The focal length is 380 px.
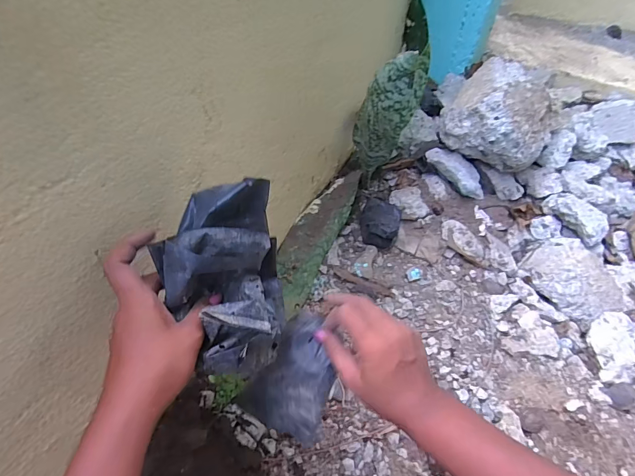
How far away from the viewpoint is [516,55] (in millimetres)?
1214

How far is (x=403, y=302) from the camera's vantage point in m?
0.693

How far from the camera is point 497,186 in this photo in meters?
0.886

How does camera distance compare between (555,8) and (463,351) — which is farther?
(555,8)

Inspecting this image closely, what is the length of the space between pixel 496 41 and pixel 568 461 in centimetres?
124.9

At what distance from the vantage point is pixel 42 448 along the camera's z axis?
0.310 meters

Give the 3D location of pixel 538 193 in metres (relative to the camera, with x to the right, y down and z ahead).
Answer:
(0.507, -0.102, 0.875)

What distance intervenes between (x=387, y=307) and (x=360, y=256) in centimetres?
11.9

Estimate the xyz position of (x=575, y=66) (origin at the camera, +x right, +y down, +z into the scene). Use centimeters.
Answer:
(76.8, -51.0, 113.4)

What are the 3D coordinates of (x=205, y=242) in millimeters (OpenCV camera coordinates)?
(-89, 4, 298)

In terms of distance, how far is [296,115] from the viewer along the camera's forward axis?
1.916 ft

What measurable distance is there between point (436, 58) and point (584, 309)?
2.542 ft

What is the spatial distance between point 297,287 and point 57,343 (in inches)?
15.41

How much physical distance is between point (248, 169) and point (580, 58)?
1.237 m

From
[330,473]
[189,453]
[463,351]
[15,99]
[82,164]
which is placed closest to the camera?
[15,99]

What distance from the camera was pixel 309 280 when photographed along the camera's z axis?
0.664 meters

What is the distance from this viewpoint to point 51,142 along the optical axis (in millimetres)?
239

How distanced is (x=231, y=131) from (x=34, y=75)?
0.737ft

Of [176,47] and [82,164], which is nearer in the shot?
[82,164]

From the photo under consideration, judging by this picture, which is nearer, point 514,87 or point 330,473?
point 330,473

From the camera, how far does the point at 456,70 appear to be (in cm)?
108.7

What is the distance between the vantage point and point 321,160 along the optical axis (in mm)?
772

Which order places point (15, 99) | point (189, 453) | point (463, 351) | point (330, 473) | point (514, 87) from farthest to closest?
point (514, 87), point (463, 351), point (330, 473), point (189, 453), point (15, 99)
